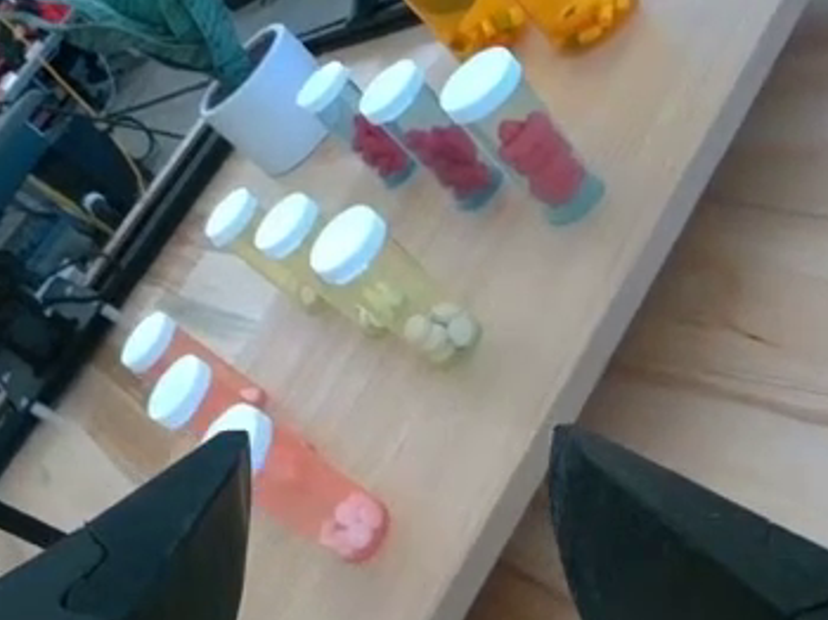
Question: If I stand where the camera is, which way do I move my hand to go from the round white cap @ <176, 396> to the small bottle @ <308, 495>, left or right?
Options: right | left
Answer: right

Question: Hit the round white cap @ <176, 396> from its left side, as seen in the image: would it move toward the picture's middle?
Options: no | yes
Answer: yes

